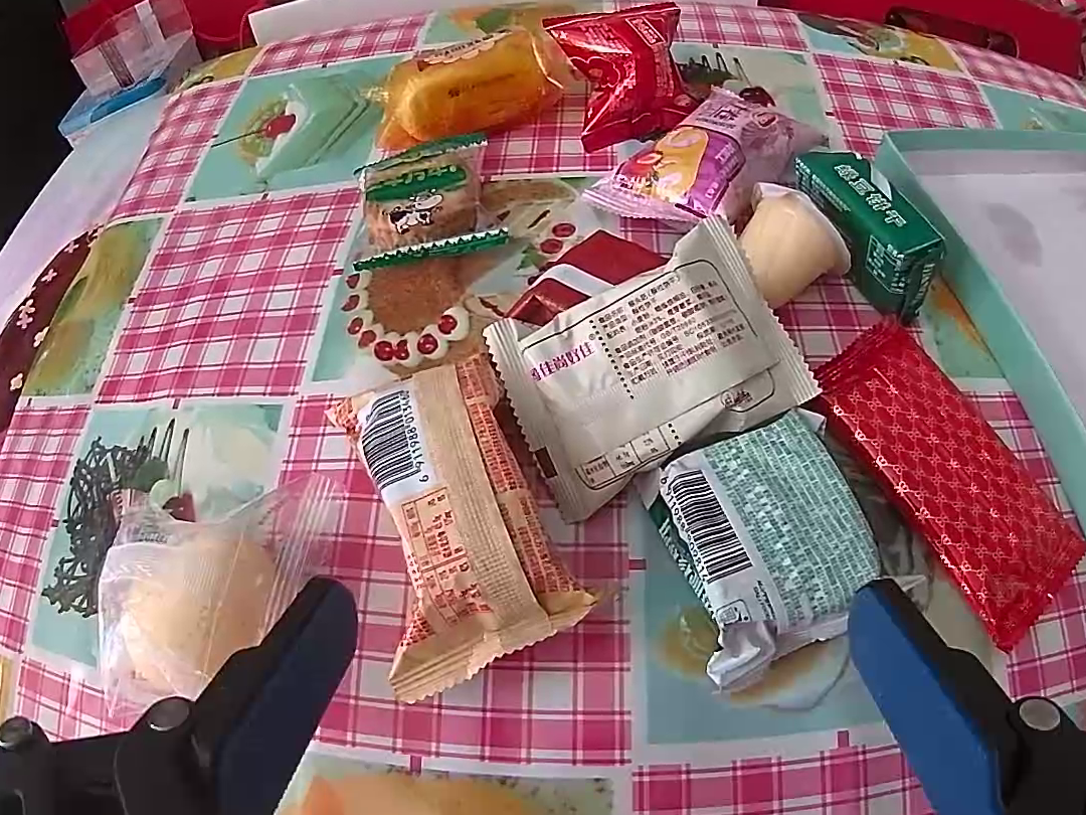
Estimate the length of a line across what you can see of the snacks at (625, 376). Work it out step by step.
Real size: about 8.6 cm
Opposite edges: (525, 429), (766, 303)
Size in pixels = sqrt((766 - 525)^2 + (429 - 303)^2) = 272 px
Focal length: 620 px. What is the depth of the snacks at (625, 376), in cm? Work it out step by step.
Depth = focal length * real size / size in pixels = 620 * 8.6 / 272 = 19.6 cm
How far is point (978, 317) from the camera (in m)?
0.226
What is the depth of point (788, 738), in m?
0.158
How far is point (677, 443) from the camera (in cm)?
17.9
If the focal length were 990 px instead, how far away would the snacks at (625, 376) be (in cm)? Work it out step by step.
Depth = focal length * real size / size in pixels = 990 * 8.6 / 272 = 31.3 cm
